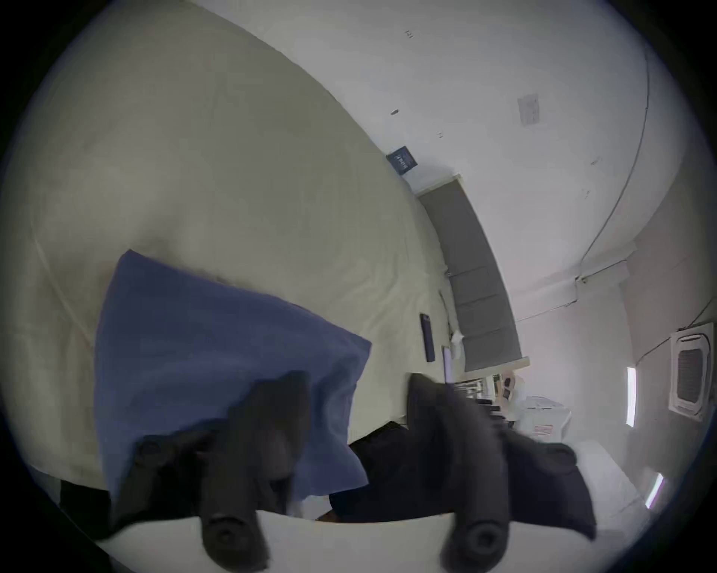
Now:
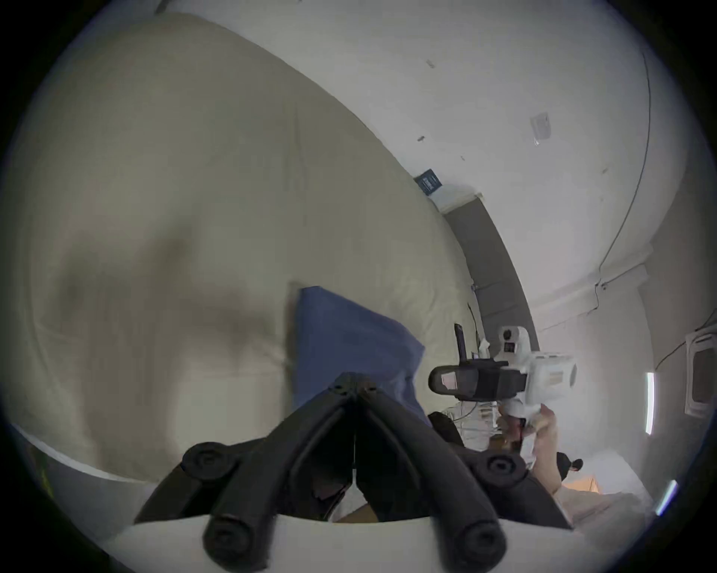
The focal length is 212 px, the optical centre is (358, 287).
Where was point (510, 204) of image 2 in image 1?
[491, 189]
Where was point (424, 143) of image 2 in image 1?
[397, 117]
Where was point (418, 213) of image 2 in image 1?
[383, 187]
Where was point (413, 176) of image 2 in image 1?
[386, 153]
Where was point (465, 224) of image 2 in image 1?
[441, 207]
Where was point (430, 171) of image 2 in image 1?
[405, 149]
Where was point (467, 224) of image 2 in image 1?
[443, 207]
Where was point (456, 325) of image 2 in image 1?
[422, 315]
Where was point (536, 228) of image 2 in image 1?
[518, 217]
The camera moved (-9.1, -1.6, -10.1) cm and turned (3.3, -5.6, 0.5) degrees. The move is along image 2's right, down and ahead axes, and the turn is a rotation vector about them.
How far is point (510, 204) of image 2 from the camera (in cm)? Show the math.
Same point in image 1: (491, 189)
Lens distortion: too large to triangulate
Estimated depth ≈ 137.7 cm
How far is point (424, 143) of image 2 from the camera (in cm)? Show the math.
Same point in image 1: (397, 117)
Lens distortion: too large to triangulate
Estimated depth ≈ 98.9 cm
